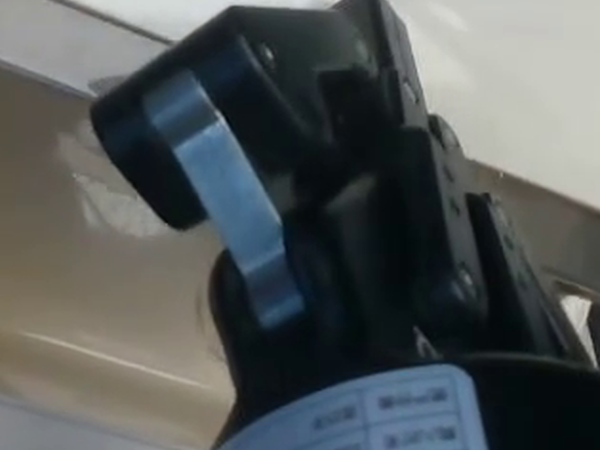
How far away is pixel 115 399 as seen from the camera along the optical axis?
0.49 m

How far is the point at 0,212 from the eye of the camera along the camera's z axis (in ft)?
1.61

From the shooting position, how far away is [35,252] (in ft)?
1.63

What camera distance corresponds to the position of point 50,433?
366mm

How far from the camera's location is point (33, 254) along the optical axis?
0.50 metres

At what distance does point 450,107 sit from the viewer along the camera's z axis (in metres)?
0.28

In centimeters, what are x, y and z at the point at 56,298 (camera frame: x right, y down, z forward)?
(-10.7, 3.2, 50.2)

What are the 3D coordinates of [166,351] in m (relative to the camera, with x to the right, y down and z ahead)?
(-0.060, 0.058, 0.522)

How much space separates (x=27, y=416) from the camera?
36.3 cm

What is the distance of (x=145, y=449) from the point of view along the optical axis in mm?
384

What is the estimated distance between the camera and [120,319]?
20.20 inches

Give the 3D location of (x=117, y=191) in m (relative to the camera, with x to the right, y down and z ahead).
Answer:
(-0.081, -0.015, 0.511)
